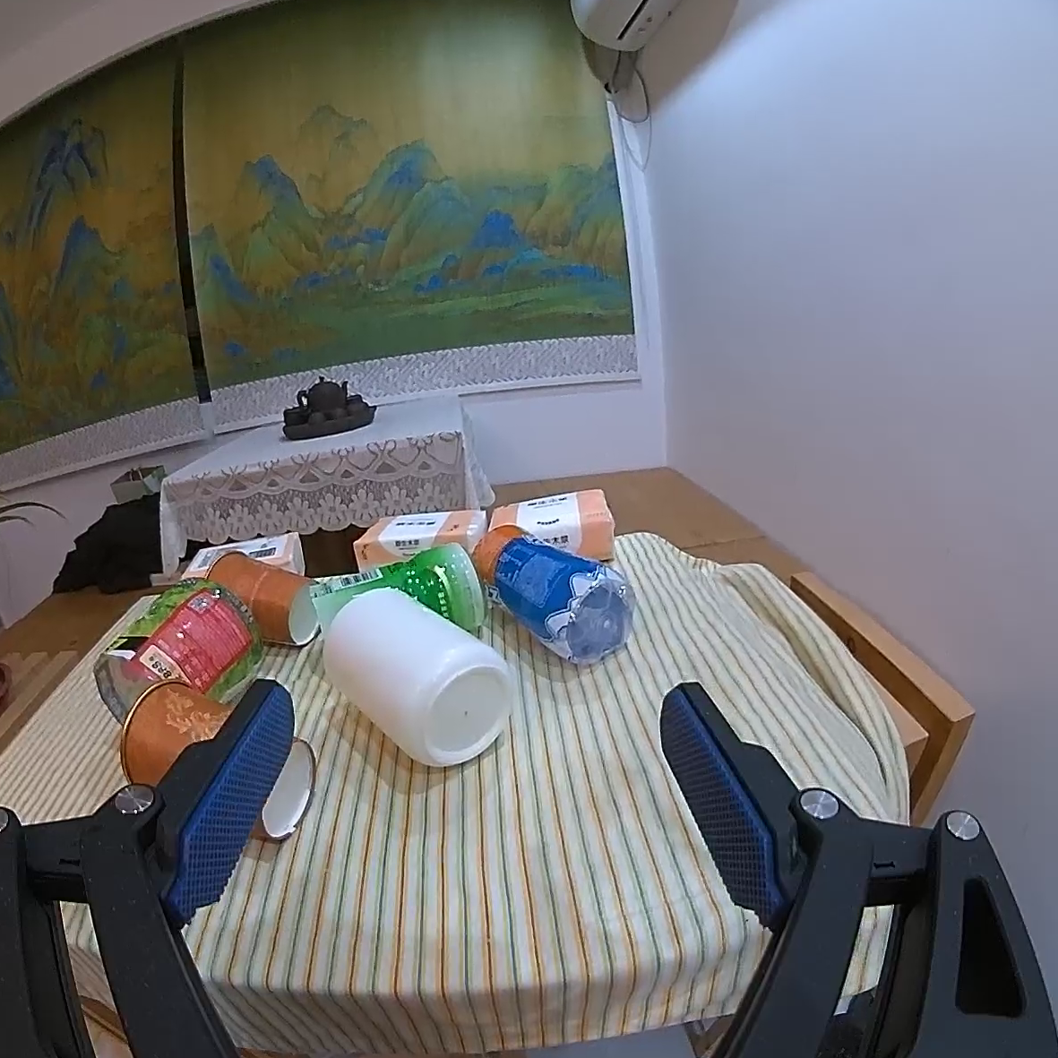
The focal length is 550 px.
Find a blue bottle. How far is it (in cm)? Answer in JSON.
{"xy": [562, 592], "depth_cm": 34.1}
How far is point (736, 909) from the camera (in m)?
0.170
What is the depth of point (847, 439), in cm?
88.4
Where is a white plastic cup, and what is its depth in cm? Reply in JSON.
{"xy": [423, 679], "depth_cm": 25.6}
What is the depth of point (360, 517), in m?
1.178
